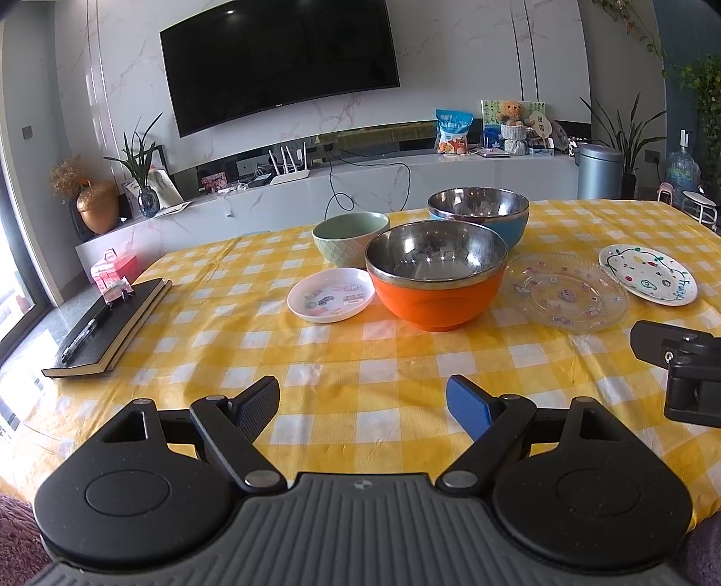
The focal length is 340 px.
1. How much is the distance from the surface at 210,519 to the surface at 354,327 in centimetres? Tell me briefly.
roughly 27.9 cm
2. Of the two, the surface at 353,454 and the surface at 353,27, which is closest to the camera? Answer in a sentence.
It's the surface at 353,454.
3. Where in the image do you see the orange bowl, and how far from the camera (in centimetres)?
436,288, 24.4 cm
